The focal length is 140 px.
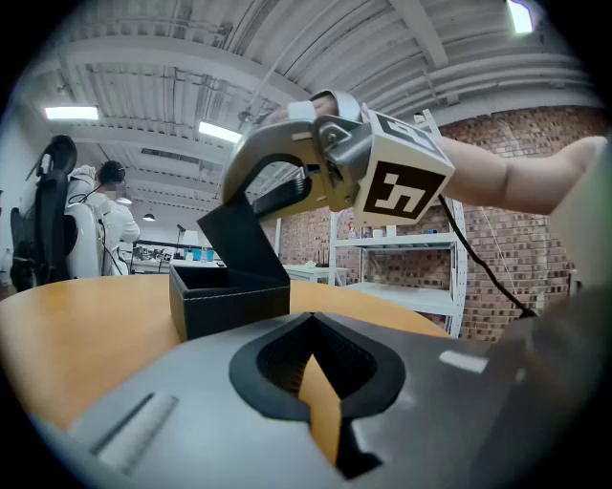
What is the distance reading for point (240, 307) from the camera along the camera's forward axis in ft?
0.42

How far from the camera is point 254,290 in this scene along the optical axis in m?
0.14

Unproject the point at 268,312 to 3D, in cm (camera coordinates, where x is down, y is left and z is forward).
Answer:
(8.0, 4.4, 15.2)

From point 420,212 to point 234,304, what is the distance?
0.607ft

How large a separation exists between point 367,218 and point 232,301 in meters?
0.14

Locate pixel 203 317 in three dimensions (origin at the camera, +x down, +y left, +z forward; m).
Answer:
(0.065, 0.091, 0.102)

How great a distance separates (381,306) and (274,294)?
0.31 metres

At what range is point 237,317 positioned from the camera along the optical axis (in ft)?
0.41

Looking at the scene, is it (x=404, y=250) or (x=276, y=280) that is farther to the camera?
(x=404, y=250)

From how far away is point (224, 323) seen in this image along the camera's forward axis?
11.7 cm

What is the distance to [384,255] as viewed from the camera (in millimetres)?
1298

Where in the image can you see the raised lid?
(243,244)

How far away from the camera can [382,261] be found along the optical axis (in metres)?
1.32

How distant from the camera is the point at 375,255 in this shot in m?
1.38

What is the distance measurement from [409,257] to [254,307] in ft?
4.51

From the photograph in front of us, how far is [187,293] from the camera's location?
94 mm
